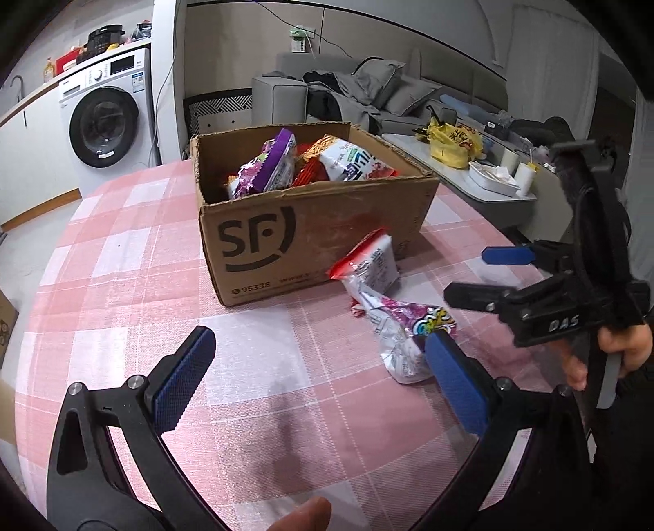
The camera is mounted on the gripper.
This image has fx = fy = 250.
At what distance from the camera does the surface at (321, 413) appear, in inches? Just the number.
7.9
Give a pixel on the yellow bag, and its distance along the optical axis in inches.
(452, 143), 42.4 inches
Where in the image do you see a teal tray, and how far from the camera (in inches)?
No teal tray in this image
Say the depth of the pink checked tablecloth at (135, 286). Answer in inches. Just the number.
10.7
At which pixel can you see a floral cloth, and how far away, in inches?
No floral cloth in view
